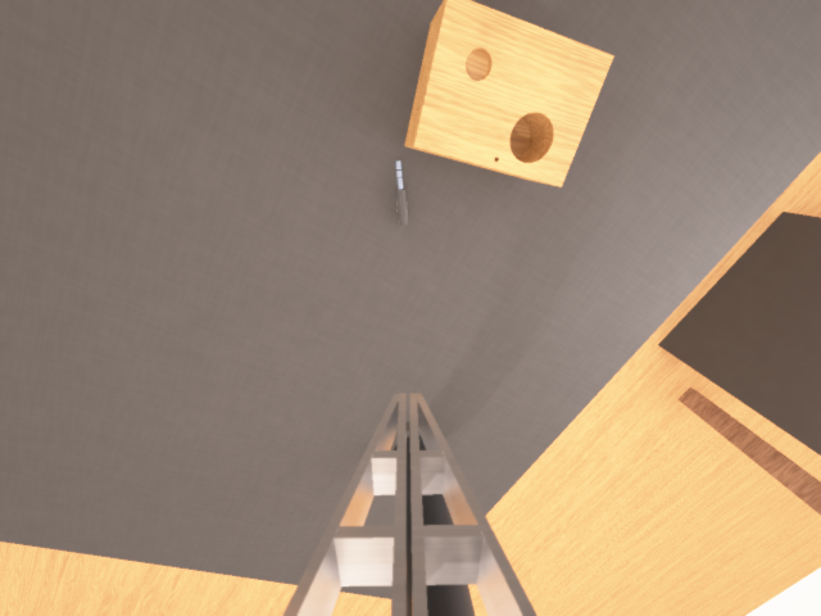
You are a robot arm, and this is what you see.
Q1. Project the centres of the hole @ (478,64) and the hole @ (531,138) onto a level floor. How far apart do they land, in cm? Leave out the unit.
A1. 8

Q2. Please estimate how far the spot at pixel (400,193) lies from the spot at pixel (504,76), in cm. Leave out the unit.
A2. 14

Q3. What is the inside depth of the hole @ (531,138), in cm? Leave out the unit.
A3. 5

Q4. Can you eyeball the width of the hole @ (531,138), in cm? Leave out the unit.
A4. 4

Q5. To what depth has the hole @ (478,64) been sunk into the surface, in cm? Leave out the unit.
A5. 1

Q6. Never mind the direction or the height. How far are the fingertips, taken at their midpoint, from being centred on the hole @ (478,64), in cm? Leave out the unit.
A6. 15

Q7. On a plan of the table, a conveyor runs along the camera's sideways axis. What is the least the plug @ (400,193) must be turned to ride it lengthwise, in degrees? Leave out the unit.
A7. 85

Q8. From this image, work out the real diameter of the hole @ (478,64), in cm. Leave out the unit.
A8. 2

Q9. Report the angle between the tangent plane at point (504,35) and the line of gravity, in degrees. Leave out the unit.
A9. 90

